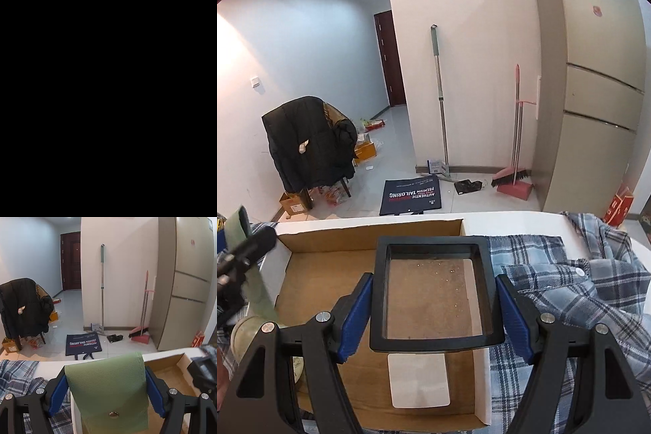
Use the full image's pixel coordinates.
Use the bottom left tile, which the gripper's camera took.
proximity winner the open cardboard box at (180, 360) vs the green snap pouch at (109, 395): green snap pouch
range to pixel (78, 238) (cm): 303.2
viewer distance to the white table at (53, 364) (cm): 25.1
